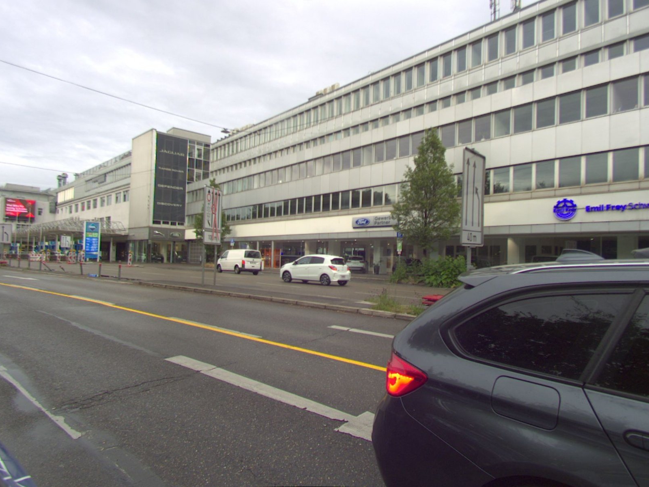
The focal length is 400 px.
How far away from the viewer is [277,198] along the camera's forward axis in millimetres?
43048

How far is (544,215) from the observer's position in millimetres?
23343

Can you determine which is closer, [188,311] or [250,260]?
[188,311]

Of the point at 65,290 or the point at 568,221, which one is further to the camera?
the point at 568,221

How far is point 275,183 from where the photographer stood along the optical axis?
1952 inches

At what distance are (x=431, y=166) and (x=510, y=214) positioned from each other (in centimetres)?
544

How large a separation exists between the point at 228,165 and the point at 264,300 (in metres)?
51.4

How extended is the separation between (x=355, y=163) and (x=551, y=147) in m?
18.9

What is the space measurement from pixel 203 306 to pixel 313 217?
2814 cm

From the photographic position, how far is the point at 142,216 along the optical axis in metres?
59.0

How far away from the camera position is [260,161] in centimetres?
5426

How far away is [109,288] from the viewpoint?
15499mm

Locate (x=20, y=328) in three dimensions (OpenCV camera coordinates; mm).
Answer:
(-5705, 1540, 7385)

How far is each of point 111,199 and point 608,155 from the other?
71.3m

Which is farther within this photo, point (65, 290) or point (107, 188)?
point (107, 188)

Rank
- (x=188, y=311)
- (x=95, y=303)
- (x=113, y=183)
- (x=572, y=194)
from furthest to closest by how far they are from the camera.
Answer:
1. (x=113, y=183)
2. (x=572, y=194)
3. (x=95, y=303)
4. (x=188, y=311)

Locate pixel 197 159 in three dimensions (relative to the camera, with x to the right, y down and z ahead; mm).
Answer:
(-21399, -13764, 67335)

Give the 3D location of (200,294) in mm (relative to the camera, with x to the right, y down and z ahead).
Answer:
(-4218, 1682, 13595)

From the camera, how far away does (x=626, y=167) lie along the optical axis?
23781 mm

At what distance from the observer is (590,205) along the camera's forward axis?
21651 mm

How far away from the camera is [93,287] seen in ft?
52.9

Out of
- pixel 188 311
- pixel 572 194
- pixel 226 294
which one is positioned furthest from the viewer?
pixel 572 194

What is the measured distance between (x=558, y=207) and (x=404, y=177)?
10968 millimetres
